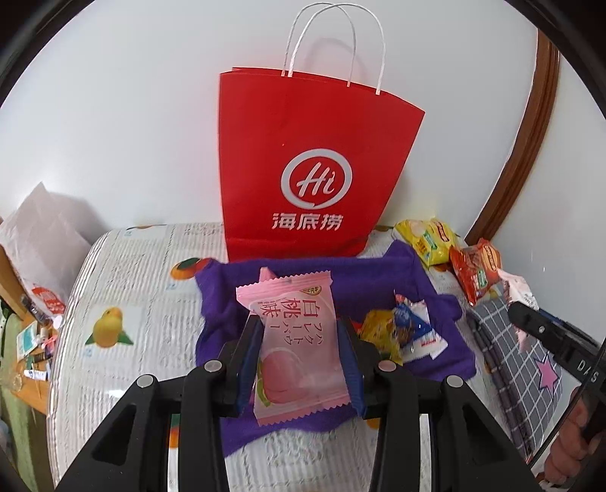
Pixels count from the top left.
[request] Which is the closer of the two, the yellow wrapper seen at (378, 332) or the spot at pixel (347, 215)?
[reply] the yellow wrapper seen at (378, 332)
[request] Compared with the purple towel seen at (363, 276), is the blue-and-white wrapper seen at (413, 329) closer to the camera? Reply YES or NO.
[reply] YES
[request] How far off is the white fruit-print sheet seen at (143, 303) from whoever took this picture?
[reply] 27.9 cm
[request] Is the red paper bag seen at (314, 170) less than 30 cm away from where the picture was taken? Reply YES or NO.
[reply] YES
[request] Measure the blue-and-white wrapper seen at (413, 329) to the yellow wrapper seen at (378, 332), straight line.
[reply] 6.7 cm
